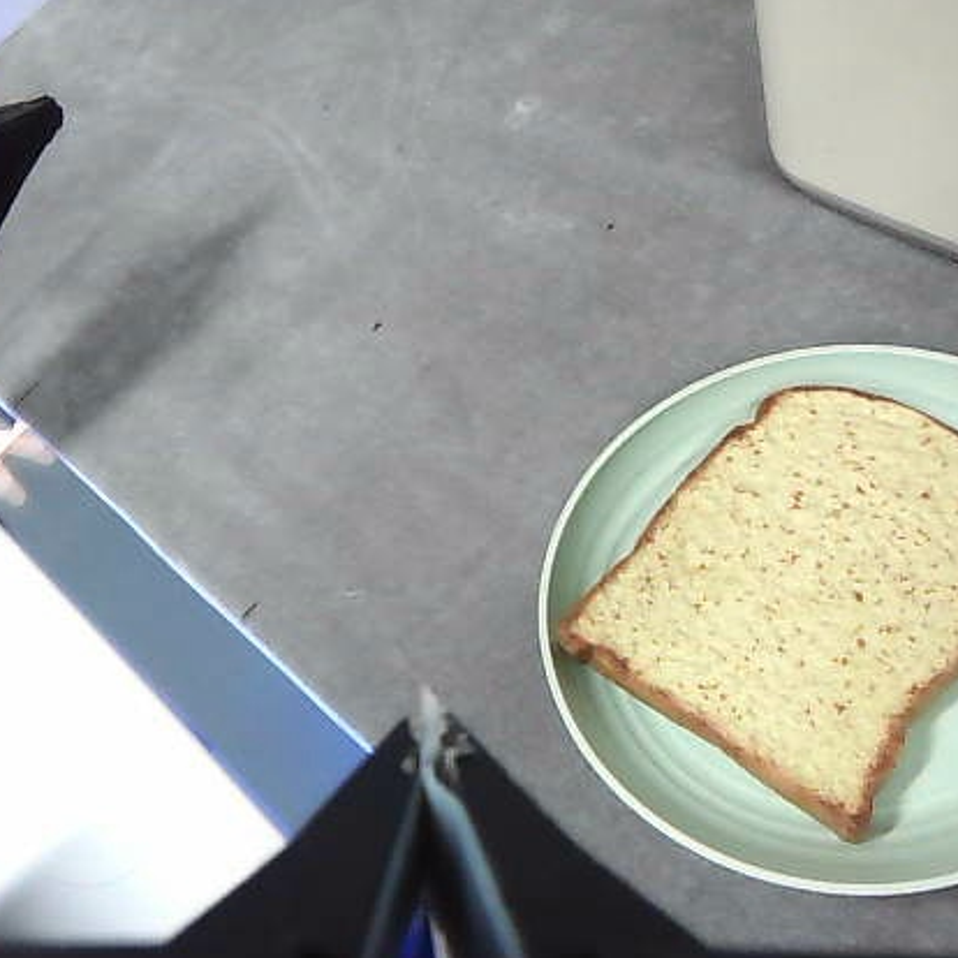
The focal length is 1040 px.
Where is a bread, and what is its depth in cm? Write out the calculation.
Pixel: (820, 575)
Edges: (706, 737), (923, 414)
Apparent size = sqrt((923 - 706)**2 + (737 - 414)**2) = 389 px
Physical size ~ 14.0 cm
Distance from the camera = focal length * physical size / apparent size = 1040 * 14.0 / 389 = 37.4 cm
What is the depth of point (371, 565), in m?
0.445
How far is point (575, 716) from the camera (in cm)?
35.9
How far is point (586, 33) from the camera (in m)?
0.558
